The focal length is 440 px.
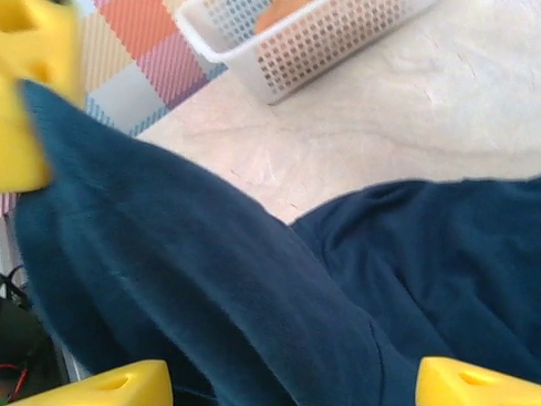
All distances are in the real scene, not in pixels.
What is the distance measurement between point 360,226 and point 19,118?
0.329m

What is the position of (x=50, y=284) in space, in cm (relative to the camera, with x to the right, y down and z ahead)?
(-5.0, 1.9, 9.9)

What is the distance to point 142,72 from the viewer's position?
706mm

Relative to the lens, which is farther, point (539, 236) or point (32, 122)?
point (539, 236)

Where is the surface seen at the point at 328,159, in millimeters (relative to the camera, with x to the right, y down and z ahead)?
(63, -46, 471)

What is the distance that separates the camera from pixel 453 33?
527 mm

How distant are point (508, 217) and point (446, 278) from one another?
64 millimetres

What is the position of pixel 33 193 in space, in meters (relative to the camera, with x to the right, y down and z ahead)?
(-0.046, -0.002, 0.085)

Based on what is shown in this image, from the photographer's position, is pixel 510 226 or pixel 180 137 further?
pixel 180 137

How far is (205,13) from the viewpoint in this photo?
68.0 cm

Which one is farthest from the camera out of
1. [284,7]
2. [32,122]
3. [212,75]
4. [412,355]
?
[212,75]

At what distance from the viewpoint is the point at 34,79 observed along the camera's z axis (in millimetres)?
82

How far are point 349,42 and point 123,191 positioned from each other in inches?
21.17

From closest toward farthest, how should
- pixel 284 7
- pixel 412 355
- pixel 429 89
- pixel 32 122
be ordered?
1. pixel 32 122
2. pixel 412 355
3. pixel 429 89
4. pixel 284 7

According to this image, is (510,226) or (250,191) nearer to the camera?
(510,226)

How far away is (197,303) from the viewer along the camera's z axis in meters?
0.086

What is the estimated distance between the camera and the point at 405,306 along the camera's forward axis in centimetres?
31.0

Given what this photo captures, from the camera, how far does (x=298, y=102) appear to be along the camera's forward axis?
0.566m

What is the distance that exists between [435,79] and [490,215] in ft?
0.735

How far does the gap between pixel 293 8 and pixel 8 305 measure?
0.470m

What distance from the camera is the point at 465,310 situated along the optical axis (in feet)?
0.941

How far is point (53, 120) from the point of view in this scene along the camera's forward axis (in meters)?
0.075
